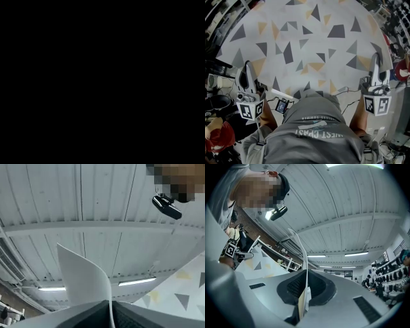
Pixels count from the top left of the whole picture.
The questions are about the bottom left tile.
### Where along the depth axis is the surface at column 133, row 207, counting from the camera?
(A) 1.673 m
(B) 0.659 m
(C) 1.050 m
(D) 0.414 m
(A)

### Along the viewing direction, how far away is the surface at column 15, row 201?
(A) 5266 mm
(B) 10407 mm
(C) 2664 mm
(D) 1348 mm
(D)

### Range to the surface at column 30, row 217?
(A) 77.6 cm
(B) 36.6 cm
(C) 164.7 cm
(C)

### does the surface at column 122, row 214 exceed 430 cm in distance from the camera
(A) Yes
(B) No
(B)

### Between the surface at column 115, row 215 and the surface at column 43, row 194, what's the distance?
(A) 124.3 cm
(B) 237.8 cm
(A)

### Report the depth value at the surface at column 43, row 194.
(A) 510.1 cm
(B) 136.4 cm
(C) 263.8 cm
(B)

